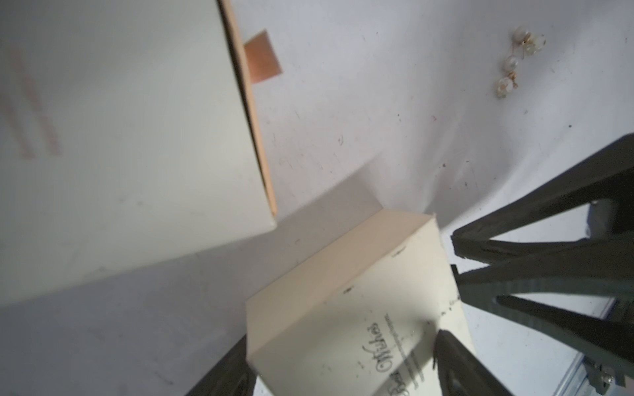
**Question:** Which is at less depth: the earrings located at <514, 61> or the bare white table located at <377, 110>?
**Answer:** the bare white table

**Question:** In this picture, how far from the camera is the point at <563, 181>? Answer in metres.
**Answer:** ~0.095 metres

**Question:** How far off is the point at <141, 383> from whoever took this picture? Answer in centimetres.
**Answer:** ~8.5 centimetres

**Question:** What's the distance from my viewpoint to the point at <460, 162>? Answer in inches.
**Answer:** ~5.5 inches

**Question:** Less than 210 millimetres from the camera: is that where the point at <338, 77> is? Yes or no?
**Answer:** yes

